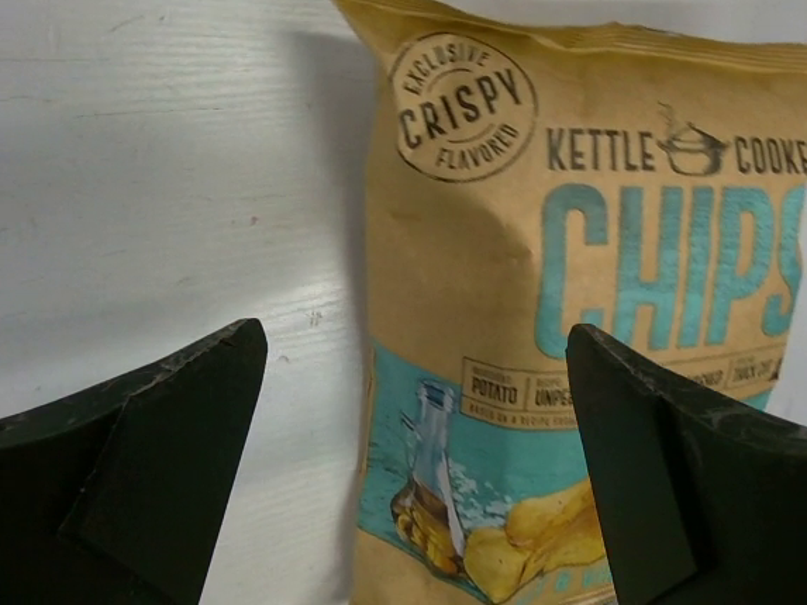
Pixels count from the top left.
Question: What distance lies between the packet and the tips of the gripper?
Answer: approximately 2.9 inches

